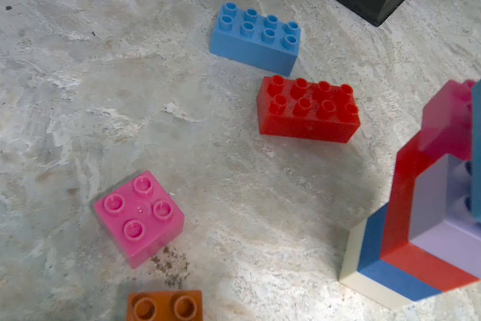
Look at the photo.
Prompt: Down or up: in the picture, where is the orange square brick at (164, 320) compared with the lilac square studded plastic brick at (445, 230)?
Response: Down.

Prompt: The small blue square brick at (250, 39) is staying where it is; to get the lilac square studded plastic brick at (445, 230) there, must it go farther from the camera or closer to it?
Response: Farther.

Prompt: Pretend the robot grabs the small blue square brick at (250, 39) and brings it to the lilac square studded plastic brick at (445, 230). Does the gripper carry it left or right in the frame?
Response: Right.

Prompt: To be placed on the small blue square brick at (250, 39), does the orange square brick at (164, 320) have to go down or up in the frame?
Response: Up.

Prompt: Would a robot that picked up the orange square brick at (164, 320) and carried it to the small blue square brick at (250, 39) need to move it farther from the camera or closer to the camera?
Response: Farther.

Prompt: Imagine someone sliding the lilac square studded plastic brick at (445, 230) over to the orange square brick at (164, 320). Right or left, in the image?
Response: Left.

